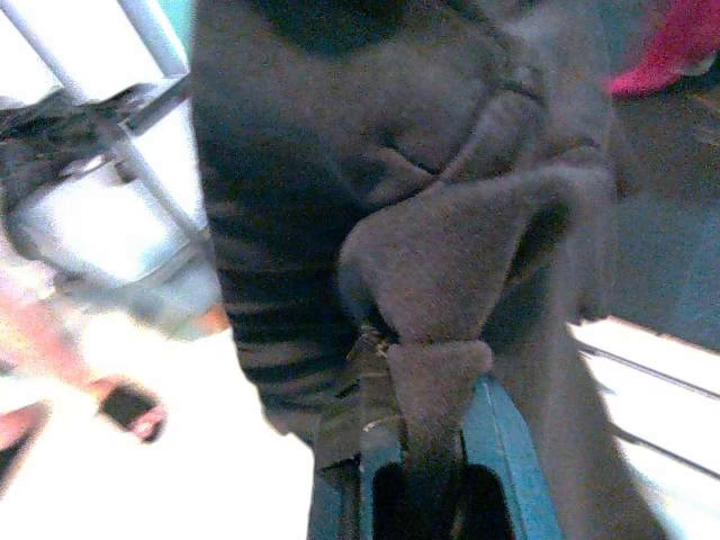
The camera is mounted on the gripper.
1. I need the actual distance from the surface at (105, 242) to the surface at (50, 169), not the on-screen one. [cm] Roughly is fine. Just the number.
24
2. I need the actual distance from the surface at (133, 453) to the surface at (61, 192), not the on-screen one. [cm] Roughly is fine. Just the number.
56
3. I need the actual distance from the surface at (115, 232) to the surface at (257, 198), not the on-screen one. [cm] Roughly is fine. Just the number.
85
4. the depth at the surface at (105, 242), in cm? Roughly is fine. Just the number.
84
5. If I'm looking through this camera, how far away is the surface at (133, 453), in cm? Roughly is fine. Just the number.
93
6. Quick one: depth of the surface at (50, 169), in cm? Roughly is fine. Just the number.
92
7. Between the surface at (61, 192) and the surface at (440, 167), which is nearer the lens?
surface at (440, 167)
